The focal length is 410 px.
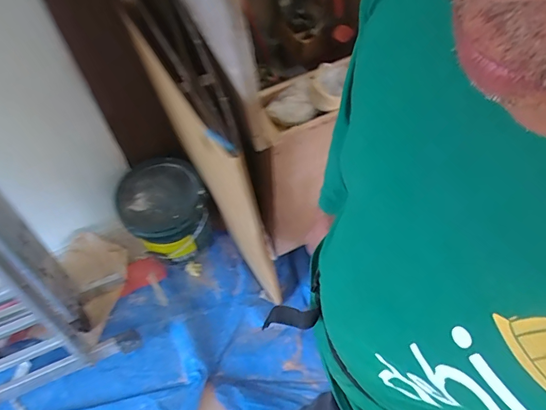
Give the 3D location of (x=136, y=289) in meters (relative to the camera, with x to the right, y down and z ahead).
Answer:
(-0.504, 0.314, 1.476)

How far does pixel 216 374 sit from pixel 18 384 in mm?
615

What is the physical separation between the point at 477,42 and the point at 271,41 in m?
1.644

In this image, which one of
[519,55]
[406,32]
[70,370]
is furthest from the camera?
[70,370]

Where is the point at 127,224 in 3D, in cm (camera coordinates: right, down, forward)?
(-47.1, 6.4, 128.7)

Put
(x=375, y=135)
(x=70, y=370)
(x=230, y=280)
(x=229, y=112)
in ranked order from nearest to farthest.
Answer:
(x=375, y=135)
(x=229, y=112)
(x=70, y=370)
(x=230, y=280)

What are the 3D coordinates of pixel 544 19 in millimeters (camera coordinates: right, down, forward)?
(52, -35, 80)

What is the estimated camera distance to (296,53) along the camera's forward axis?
1631 mm

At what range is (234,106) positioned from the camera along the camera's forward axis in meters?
0.810

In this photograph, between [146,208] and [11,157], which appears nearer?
[11,157]

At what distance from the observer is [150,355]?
1.354 metres

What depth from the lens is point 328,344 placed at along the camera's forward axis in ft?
1.569

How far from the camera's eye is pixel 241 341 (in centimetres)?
138.4

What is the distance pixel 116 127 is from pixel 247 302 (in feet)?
2.415

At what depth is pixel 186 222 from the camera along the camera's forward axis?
1.316m

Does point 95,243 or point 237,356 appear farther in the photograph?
point 95,243

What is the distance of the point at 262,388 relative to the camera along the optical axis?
51.15 inches

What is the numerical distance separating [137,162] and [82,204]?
0.317 meters

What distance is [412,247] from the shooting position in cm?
28.3

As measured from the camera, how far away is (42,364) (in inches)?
49.39

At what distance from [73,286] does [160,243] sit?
36.9 cm

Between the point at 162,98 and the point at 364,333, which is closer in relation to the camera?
the point at 364,333

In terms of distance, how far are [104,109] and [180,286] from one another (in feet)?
2.261
